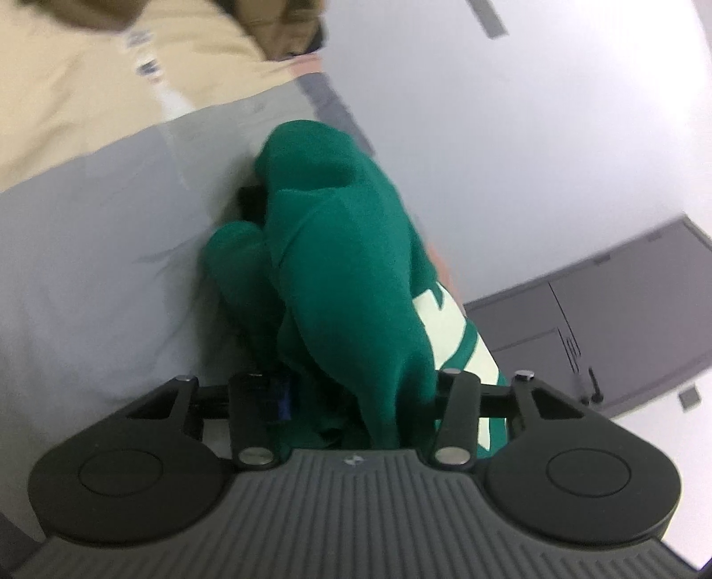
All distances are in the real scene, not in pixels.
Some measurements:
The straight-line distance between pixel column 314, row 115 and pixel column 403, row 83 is 1.1 metres.
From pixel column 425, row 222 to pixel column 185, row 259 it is 1.6 metres.
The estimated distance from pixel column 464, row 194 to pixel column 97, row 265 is 1.6 metres.
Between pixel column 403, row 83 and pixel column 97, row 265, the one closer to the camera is pixel column 97, row 265.
